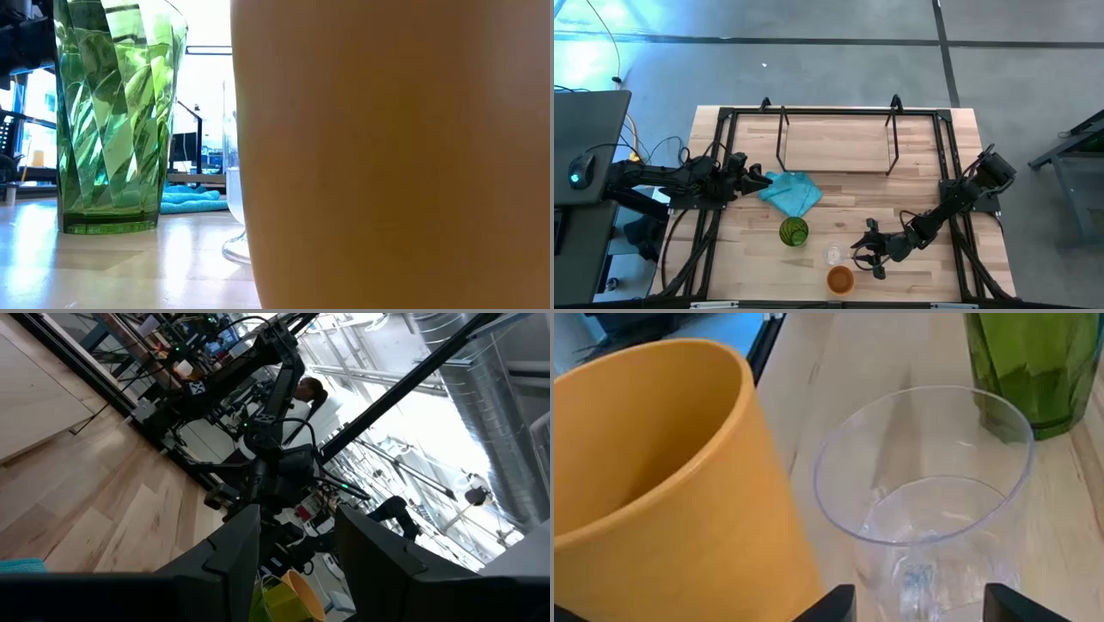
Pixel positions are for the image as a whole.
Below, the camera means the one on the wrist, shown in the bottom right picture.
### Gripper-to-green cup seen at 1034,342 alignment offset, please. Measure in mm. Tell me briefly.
Translate 62 mm to the right and 62 mm up.

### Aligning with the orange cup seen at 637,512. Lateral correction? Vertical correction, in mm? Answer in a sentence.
The move is 63 mm to the left and 25 mm up.

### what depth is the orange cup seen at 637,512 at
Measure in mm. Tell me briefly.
96 mm.

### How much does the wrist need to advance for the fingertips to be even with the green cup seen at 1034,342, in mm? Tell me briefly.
It's 138 mm.

